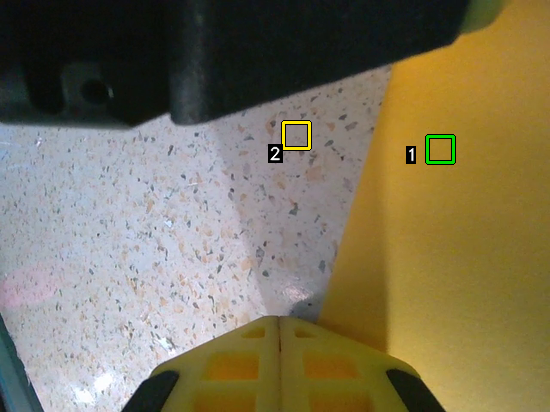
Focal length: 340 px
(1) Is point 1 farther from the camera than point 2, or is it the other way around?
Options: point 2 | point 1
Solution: point 2
